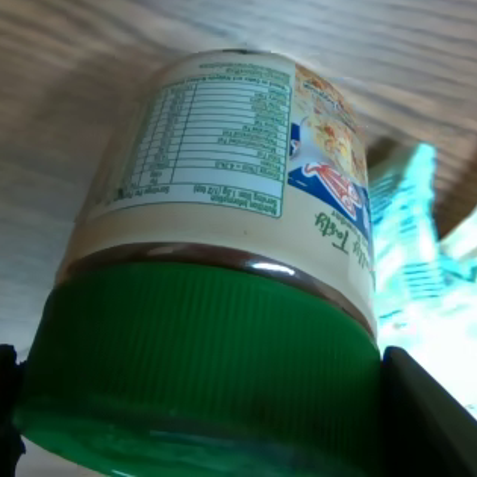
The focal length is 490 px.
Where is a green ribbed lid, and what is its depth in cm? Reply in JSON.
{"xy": [202, 371], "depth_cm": 7.1}
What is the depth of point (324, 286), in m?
0.085
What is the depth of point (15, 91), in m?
0.204
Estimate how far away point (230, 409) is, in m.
0.068
